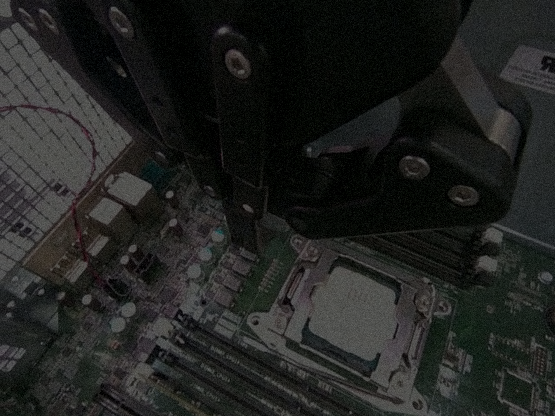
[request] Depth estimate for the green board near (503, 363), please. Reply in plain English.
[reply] The green board near (503, 363) has a depth from the camera of 18.4 centimeters.
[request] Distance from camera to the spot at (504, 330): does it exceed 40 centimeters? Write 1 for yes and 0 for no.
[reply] 0
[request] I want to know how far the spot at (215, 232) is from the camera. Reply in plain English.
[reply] From the lens, the spot at (215, 232) is about 21.3 centimeters away.
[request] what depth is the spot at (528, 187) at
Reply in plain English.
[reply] The spot at (528, 187) has a depth from the camera of 18.6 centimeters.
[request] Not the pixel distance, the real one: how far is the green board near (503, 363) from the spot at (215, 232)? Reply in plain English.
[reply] The vector from the green board near (503, 363) to the spot at (215, 232) has a length of 17.8 centimeters.
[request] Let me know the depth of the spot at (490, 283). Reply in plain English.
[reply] Along the camera's viewing axis, the spot at (490, 283) is 18.8 centimeters out.
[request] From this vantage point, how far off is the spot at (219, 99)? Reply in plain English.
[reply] The spot at (219, 99) sits 7.3 centimeters from the camera.
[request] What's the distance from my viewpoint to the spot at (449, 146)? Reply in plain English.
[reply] The z-distance from the camera to the spot at (449, 146) is 6.6 centimeters.
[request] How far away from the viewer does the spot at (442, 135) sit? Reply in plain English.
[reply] The spot at (442, 135) lies at roughly 6.7 centimeters from the camera.
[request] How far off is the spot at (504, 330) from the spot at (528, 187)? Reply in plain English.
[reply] Going straight from the spot at (528, 187) to the spot at (504, 330) covers 8.2 centimeters.
